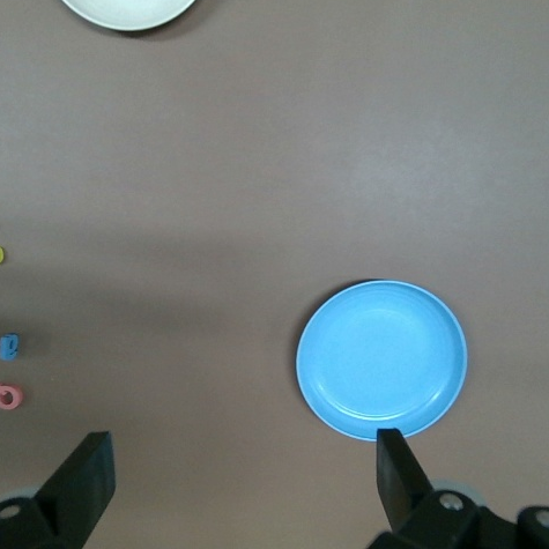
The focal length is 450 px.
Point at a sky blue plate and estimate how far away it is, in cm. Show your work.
Location: (381, 358)
Opposite edges: (297, 360), (466, 360)
Span in pixels = 466 − 297 = 169 px
Real span ≈ 19.7 cm
Distance = focal length × real span ÷ span in pixels = 450 × 19.7 ÷ 169 = 52.5 cm
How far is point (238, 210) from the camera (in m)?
0.521
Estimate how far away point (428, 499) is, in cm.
10.7
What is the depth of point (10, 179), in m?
0.523
